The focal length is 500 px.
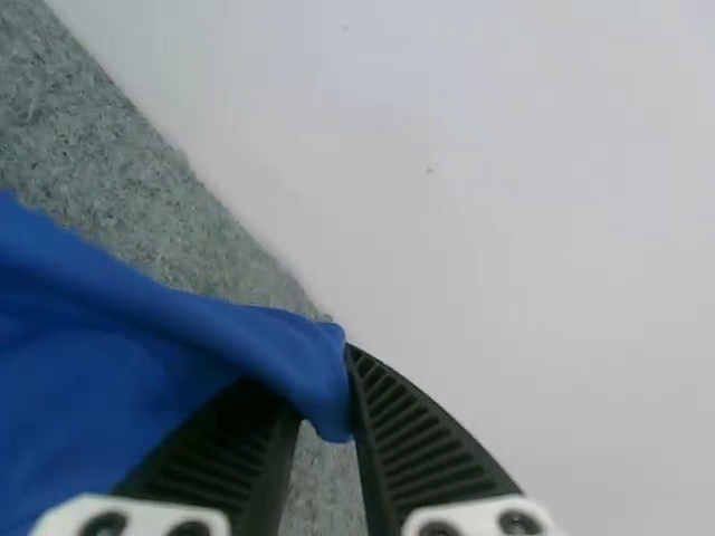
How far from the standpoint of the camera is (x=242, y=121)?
11.85 inches

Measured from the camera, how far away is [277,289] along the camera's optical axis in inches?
12.97

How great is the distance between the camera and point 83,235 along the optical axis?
246 mm

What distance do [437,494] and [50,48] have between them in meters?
0.29

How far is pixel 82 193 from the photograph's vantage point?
251mm

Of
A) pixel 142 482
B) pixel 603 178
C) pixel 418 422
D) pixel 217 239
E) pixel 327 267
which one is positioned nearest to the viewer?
pixel 142 482

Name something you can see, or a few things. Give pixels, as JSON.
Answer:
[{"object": "blue shirt", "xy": [135, 381]}]

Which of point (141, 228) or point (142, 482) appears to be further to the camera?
point (141, 228)

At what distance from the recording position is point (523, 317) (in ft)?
1.10

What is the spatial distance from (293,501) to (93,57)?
0.28 meters

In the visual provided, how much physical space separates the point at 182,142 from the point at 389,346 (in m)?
0.20

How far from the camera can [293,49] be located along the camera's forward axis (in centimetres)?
27.1

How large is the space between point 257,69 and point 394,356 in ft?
0.72

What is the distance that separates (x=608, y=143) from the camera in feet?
0.85

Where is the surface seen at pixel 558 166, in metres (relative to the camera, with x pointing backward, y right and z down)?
(-0.272, 0.102, -0.055)

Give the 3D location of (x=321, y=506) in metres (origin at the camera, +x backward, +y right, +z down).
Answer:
(-0.313, -0.029, 0.147)

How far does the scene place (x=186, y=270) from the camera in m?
0.28

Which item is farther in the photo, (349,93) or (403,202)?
(403,202)
